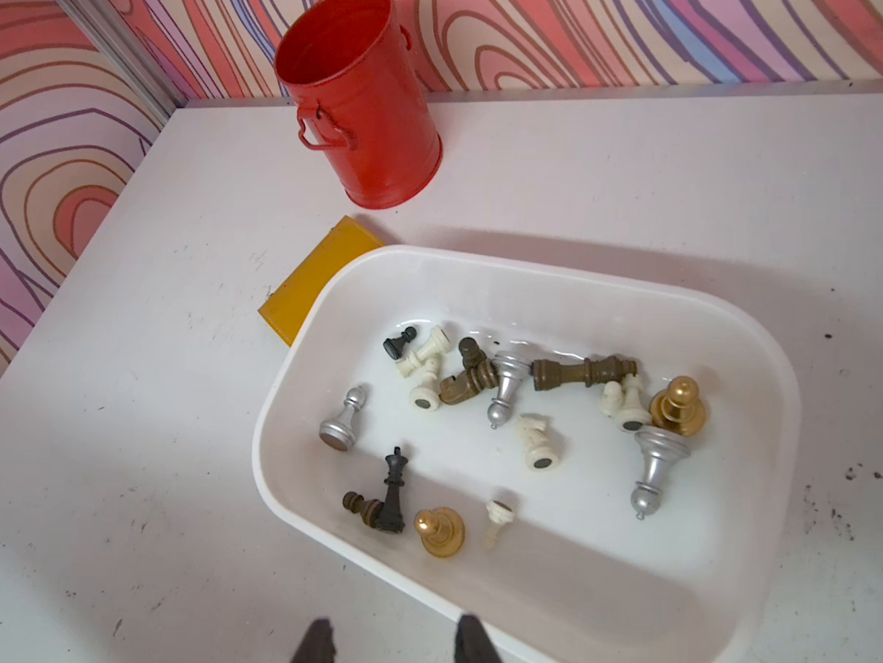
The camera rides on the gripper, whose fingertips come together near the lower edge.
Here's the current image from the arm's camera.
Operator: What's the planar correction from the current tool axis to the red cup @ (365, 119) in m? No need to be exact.
Robot: left 0.03 m; up 0.08 m
Operator: How far to go forward till I'm level with the small white pawn @ (530, 426) in m? No need to be exact.
Robot: ~0.18 m
Operator: Sideways move to line up with the small white pawn @ (530, 426), please. Report lengths in m. No need to be exact.
Robot: right 0.08 m
Operator: how far away is the red cup @ (365, 119) from the camera in this shot
Report lengths in m. No need to be exact.
Robot: ~0.36 m
